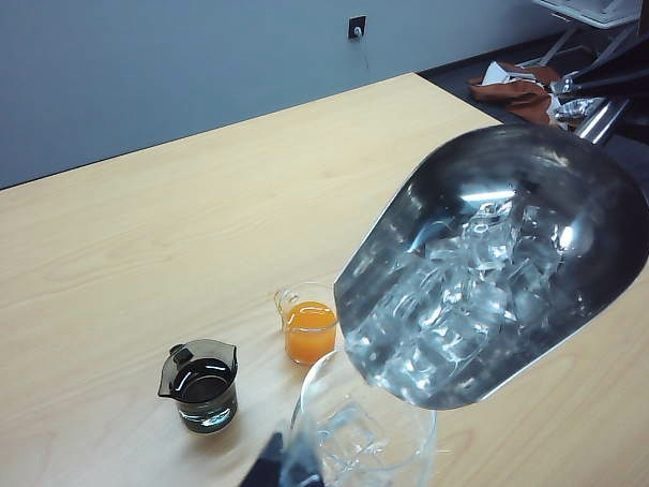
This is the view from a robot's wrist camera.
how far ahead along the gripper direction is the scoop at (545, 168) 18.4 cm
By how much, and which way, is the scoop off to the side of the gripper? 11.8 cm right
